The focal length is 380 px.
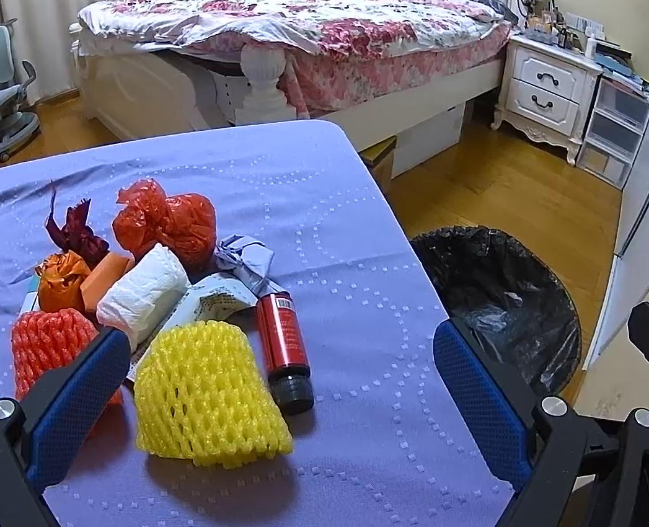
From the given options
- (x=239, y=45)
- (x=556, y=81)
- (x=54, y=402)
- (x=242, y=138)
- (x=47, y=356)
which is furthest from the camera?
(x=556, y=81)

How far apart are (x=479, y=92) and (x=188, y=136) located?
1640 mm

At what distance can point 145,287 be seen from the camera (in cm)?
20.0

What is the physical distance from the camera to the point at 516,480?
0.206ft

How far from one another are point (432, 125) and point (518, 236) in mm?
564

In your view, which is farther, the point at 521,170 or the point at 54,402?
the point at 521,170

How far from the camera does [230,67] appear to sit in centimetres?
70.5

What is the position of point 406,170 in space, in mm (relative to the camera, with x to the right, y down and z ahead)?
(338, -367, 1478)

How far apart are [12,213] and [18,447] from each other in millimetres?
376

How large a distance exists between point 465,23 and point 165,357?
63.86 inches

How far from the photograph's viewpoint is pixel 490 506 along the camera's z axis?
148 mm

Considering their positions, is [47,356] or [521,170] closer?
[47,356]

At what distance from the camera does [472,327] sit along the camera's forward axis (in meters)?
0.48

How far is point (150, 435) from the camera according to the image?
145 mm

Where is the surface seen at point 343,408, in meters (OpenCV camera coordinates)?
(0.011, 0.077, 0.192)

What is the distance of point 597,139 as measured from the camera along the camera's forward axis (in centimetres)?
152.2

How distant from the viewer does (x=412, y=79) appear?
1108 mm
